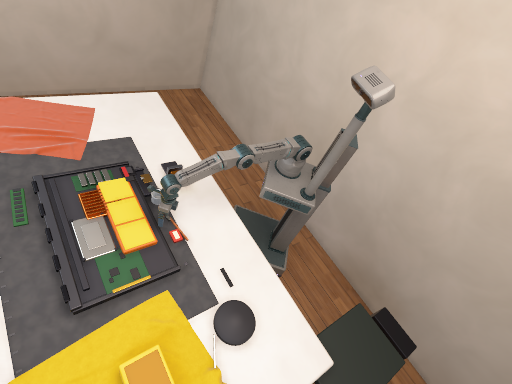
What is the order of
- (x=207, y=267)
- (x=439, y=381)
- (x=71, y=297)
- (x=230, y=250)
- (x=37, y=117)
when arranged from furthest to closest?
(x=439, y=381) → (x=37, y=117) → (x=230, y=250) → (x=207, y=267) → (x=71, y=297)

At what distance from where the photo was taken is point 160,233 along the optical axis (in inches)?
54.60

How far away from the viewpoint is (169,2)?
2791 mm

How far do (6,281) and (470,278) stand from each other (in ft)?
7.515

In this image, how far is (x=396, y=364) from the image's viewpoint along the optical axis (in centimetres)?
141.0

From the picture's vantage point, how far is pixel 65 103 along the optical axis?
5.836 ft

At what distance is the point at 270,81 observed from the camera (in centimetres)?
269.0

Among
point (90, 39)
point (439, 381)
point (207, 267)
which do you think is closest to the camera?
point (207, 267)

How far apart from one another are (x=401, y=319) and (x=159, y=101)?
237.4 cm

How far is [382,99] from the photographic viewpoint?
1085mm

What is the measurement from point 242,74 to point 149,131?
1.496 m

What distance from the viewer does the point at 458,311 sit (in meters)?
1.840

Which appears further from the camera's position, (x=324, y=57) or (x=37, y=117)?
(x=324, y=57)

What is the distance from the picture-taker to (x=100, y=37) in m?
2.698

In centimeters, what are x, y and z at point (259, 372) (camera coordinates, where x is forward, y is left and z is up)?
(116.3, -1.4, -71.3)

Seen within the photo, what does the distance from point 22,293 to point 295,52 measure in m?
2.307

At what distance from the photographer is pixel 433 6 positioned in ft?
5.137

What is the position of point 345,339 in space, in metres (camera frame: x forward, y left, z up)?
(1.410, -0.429, -0.707)

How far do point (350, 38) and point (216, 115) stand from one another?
1.859m

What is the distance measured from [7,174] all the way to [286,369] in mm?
1512

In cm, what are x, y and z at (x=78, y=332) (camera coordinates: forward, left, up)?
(105.4, 63.6, -50.3)

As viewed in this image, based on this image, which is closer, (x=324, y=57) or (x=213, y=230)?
(x=213, y=230)

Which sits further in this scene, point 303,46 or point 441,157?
point 303,46
